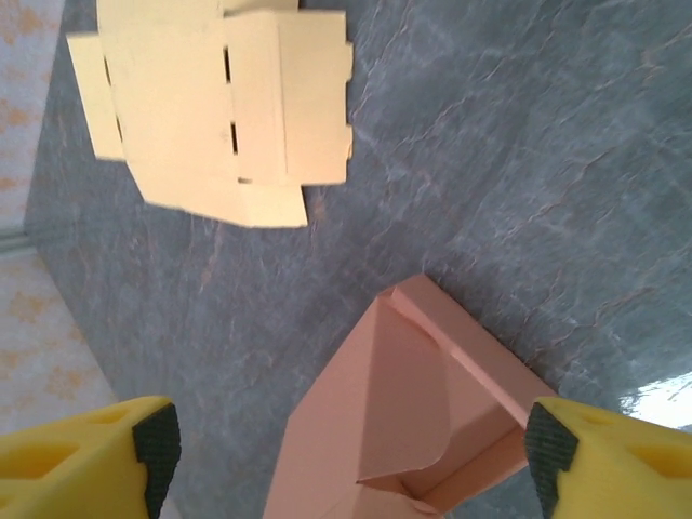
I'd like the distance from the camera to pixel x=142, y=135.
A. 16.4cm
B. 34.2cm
B.
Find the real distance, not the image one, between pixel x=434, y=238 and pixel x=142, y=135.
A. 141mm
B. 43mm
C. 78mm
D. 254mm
D.
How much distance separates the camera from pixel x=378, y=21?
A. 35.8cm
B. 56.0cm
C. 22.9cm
C.
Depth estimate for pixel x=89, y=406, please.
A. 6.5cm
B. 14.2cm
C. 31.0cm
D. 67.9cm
D.
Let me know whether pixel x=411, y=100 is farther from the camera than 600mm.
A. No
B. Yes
A.
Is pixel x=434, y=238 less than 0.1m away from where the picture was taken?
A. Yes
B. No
B.
